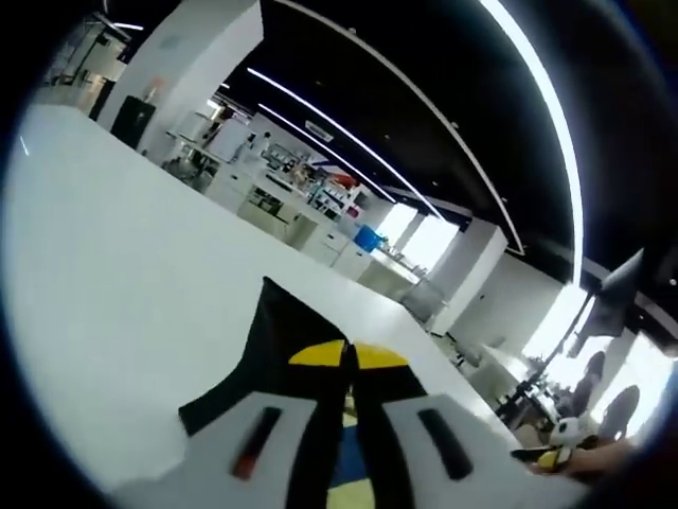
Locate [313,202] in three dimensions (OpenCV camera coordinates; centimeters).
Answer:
(-79.5, -108.8, 507.0)

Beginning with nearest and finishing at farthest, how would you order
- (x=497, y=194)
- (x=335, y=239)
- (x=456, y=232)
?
1. (x=335, y=239)
2. (x=497, y=194)
3. (x=456, y=232)

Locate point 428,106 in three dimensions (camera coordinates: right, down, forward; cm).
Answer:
(105.1, -183.9, 232.0)

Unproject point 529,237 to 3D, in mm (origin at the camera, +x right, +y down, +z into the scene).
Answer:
(3622, -236, 3342)

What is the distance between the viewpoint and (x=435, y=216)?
529.0 centimetres

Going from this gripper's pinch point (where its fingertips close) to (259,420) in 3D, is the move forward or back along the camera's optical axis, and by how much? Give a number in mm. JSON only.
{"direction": "back", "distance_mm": 76}

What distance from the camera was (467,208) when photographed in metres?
4.37

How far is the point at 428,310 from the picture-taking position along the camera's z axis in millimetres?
2758

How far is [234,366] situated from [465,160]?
372.9 cm

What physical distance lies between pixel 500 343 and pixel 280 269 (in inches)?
130.87

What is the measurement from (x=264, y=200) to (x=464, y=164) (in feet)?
13.14

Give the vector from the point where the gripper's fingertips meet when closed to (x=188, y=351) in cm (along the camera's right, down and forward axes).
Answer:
(-21.2, 8.8, 9.5)

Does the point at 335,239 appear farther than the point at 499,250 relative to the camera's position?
No

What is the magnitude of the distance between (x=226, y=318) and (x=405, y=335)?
0.70 m

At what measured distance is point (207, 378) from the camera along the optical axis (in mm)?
207

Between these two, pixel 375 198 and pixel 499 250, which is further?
pixel 375 198

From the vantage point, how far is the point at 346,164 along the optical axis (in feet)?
16.75

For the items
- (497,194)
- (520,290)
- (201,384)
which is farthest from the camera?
(520,290)

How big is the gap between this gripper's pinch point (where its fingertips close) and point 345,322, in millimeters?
530

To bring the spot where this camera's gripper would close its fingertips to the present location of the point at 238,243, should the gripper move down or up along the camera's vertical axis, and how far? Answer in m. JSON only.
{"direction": "up", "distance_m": 0.067}

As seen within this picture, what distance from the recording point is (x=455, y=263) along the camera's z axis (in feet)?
14.15

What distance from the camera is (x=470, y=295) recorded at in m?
4.15

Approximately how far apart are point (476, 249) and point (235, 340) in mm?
4674

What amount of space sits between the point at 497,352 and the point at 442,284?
2.32m

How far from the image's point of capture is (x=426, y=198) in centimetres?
520.6

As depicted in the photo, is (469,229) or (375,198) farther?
(375,198)

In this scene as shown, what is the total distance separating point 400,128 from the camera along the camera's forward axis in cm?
333.5
